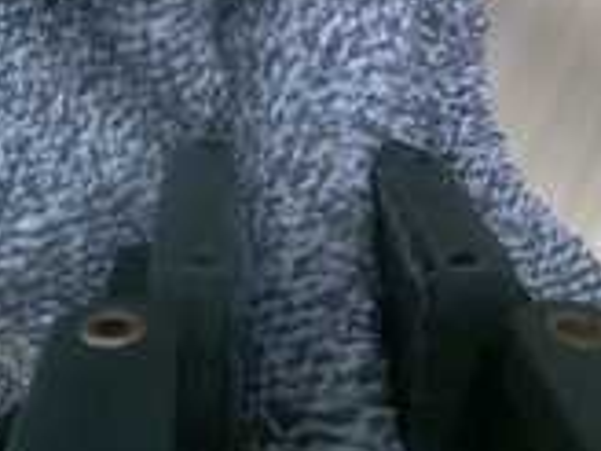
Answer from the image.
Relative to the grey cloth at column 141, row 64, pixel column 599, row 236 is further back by 6.5 centimeters.
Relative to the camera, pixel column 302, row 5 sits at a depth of 9.2 centimeters.
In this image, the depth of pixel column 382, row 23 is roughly 9.2 centimeters.
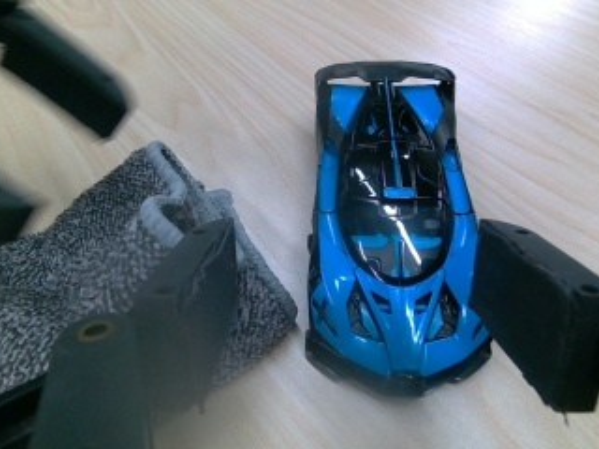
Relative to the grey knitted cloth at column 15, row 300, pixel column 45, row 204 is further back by 4.7 centimeters.
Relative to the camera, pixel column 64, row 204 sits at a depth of 20.1 centimeters.
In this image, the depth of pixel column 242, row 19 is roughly 29.6 centimeters.
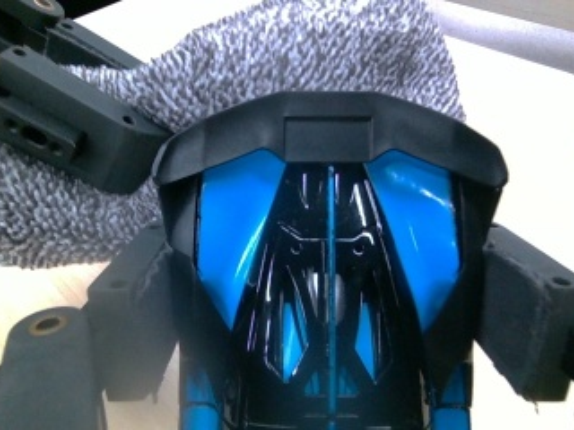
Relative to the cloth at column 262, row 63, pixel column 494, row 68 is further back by 24.8 centimeters.
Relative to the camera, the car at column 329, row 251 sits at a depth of 7.2 centimeters.
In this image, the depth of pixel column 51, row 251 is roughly 10.6 centimeters.
